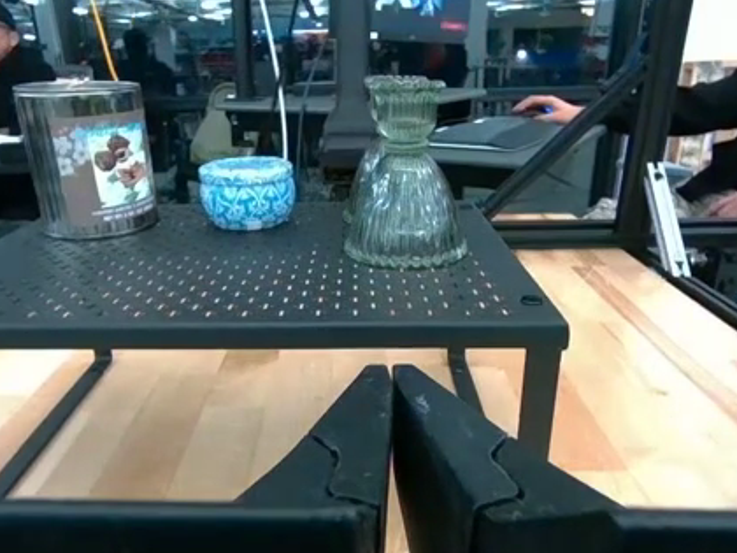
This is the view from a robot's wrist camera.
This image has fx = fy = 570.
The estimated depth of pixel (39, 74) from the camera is 226.2 cm.
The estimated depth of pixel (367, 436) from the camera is 7.4 cm.
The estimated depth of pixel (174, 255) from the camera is 32.1 cm.
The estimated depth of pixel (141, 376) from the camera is 45.8 cm.
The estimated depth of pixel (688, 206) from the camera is 90.1 cm.
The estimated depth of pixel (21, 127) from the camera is 33.6 cm.
